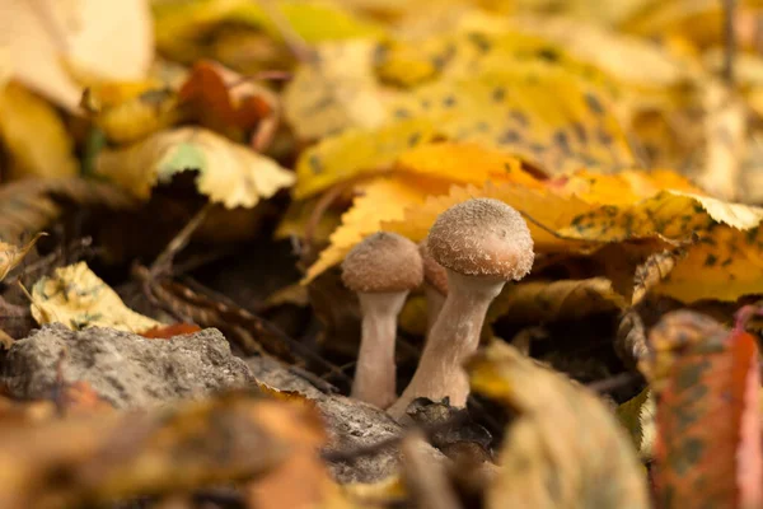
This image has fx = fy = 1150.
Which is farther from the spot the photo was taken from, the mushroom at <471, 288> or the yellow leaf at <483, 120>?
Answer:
The yellow leaf, by depth.
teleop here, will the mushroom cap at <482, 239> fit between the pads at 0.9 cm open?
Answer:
No.
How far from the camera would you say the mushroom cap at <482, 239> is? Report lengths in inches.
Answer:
Close to 9 in.
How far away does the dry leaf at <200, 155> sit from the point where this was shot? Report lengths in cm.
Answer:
29 cm or so.
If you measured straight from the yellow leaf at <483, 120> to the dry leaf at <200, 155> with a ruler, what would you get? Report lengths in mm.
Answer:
That's roughly 92 mm.
